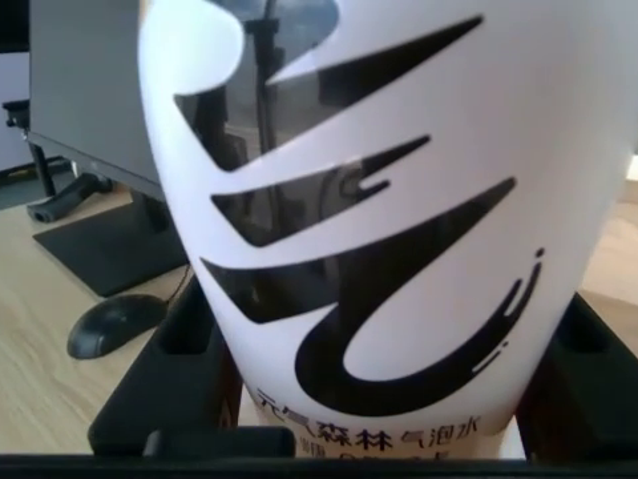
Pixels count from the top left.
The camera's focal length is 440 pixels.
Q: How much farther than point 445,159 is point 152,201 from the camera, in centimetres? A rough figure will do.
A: 52 cm
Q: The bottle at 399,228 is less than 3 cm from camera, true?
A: no
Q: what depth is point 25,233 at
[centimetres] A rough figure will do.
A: 63 cm
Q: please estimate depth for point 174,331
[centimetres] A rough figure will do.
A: 9 cm
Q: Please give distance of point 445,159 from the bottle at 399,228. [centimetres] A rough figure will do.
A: 1 cm
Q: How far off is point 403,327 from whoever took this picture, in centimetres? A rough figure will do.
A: 6 cm
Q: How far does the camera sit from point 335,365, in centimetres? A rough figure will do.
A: 7 cm
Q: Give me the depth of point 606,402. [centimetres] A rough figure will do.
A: 7 cm
